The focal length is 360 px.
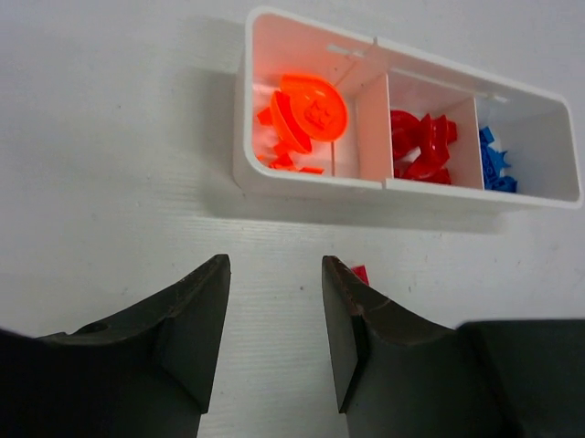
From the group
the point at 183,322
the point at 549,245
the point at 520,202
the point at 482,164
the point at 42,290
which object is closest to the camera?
the point at 183,322

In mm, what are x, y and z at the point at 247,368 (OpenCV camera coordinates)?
(-29, 89, 221)

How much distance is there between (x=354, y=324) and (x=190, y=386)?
0.047 meters

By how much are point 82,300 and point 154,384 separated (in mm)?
150

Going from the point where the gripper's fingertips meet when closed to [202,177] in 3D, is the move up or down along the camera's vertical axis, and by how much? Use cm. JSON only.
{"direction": "up", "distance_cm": 4.6}

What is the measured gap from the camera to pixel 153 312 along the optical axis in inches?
3.37

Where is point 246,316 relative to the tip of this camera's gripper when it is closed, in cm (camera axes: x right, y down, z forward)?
(-2.5, 4.2, 7.6)

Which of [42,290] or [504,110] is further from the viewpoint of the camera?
[504,110]

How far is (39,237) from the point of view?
7.39 inches

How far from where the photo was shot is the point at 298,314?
24.0 centimetres

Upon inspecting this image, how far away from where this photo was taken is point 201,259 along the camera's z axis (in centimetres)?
22.0

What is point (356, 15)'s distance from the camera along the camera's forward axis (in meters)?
0.302

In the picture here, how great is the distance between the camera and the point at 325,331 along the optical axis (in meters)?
0.246

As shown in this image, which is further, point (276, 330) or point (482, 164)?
point (482, 164)

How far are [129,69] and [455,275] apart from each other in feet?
0.946

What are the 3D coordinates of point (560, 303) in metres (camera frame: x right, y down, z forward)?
(0.265, 0.079, 0.352)

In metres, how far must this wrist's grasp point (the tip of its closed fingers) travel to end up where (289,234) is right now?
0.097

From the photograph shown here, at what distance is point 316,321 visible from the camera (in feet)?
0.802

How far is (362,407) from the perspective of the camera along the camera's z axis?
0.247 ft

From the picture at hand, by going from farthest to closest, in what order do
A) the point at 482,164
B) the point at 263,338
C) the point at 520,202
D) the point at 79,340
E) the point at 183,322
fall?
the point at 482,164, the point at 520,202, the point at 263,338, the point at 183,322, the point at 79,340

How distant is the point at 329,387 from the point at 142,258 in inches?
5.83

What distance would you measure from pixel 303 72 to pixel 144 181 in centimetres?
12.7

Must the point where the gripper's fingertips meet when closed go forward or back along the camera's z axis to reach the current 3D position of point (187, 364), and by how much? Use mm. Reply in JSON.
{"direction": "back", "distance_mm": 59}

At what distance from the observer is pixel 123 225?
0.205 meters

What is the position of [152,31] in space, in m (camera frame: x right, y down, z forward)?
(-0.092, -0.125, 0.229)

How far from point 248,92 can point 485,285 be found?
0.864 feet

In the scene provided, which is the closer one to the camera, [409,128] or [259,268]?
[259,268]
